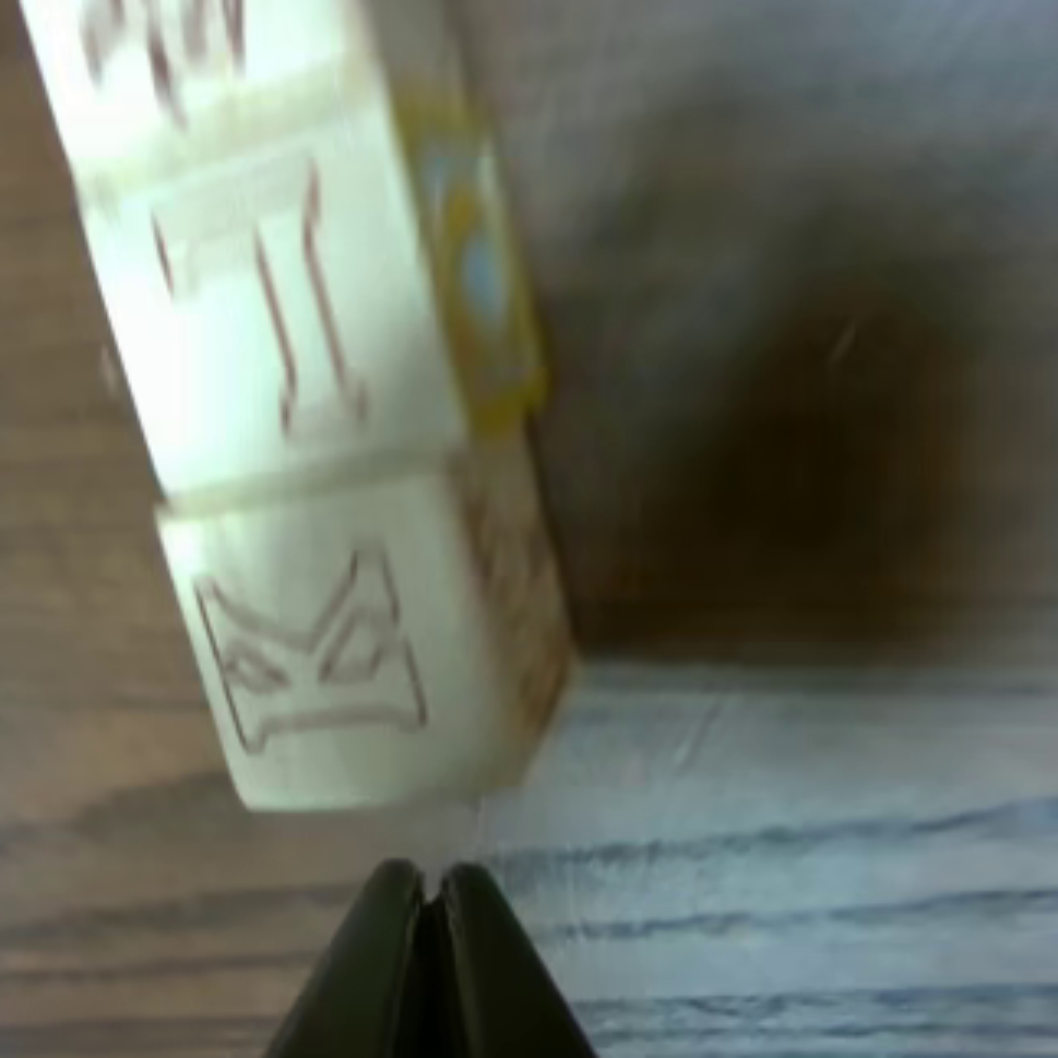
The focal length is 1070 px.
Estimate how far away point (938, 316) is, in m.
0.10
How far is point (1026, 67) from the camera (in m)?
0.09
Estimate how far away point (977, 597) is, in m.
0.11
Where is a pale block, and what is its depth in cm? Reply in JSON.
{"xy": [198, 40], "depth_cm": 8.5}
